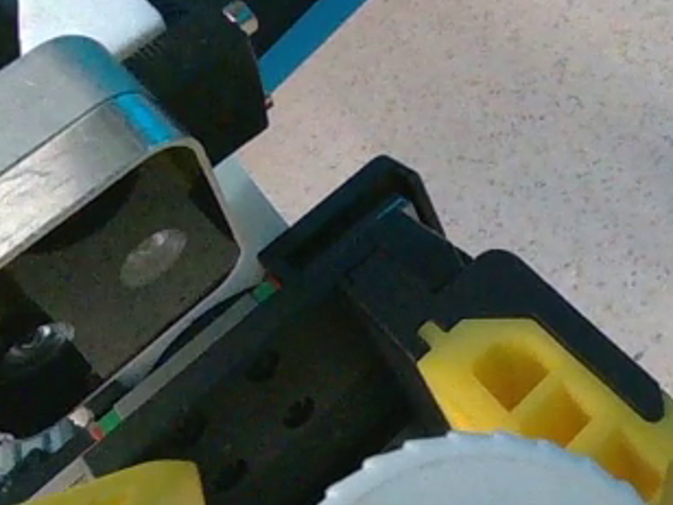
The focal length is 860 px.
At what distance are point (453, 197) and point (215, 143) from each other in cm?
37.3

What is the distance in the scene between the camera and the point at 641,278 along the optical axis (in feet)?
1.265

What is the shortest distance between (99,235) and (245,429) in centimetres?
5.9

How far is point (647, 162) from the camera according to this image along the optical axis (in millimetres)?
413

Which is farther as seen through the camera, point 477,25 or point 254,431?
point 477,25

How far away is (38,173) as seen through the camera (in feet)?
0.323

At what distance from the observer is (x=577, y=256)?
41.5 cm

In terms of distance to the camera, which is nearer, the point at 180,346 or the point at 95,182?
the point at 95,182

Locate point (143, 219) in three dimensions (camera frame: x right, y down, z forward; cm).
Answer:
(-2.5, -0.4, 11.4)

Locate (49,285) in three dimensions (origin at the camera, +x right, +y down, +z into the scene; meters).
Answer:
(-0.035, 0.004, 0.110)

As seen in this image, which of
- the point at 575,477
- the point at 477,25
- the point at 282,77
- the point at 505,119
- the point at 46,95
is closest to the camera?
the point at 575,477

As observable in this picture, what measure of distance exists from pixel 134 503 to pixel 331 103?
553mm

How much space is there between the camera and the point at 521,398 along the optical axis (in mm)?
144

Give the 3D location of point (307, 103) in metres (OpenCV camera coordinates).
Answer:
(-0.021, -0.111, 0.639)

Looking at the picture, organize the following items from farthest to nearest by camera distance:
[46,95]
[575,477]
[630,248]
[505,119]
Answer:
[505,119] > [630,248] > [46,95] > [575,477]

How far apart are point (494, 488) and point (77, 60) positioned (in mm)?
69

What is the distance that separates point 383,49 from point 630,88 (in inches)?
8.48

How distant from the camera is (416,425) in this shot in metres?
0.177

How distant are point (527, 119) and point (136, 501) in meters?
0.430

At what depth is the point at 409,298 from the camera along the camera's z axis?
149 millimetres

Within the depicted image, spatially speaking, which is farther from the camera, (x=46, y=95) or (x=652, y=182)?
(x=652, y=182)

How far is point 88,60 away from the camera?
0.104m

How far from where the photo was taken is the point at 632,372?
0.434 feet
